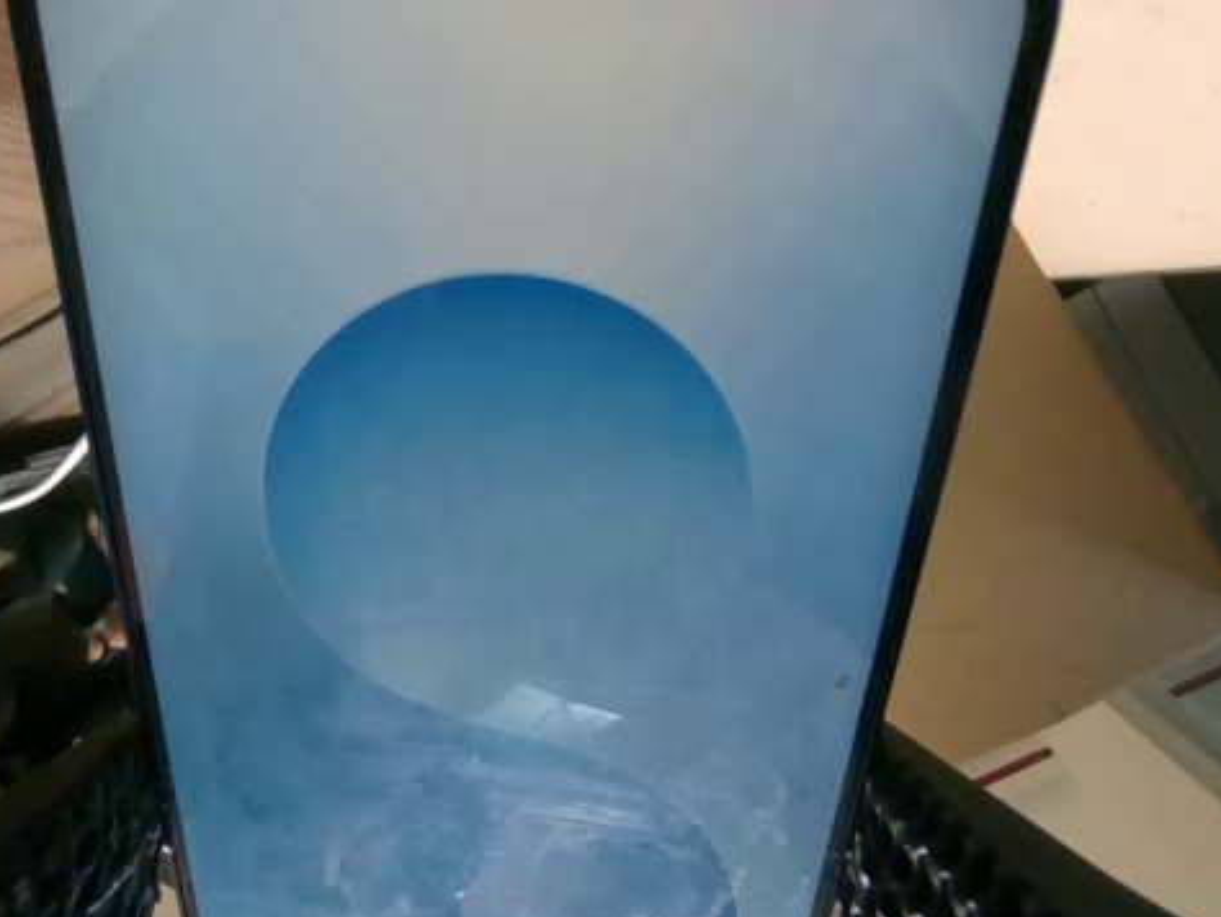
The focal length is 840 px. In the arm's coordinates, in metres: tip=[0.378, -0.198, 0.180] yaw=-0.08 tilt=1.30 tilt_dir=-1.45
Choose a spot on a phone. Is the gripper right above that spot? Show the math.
Phone: pixel (531, 261)
Going straight down, the gripper lands at: (503, 761)
Offset right in the image ≈ 0.033 m
Offset up in the image ≈ 0.021 m
Image right, in the arm's axes = (cos(yaw), sin(yaw)) = (cos(-0.08), sin(-0.08)) = (0.997, -0.080)
Image up, in the arm's axes = (-sin(yaw), cos(yaw)) = (0.080, 0.997)
Move = offset right * image right + offset up * image up = 0.033 * (0.997, -0.080) + 0.021 * (0.080, 0.997) = (0.035, 0.018) m
Target = tip + move = (0.378, -0.198) + (0.035, 0.018) = (0.413, -0.180) m
Length of the move = sqrt(0.035^2 + 0.018^2) = 0.039 m
Lined up (within 0.02 m)? 0.039 >= 0.02, so no
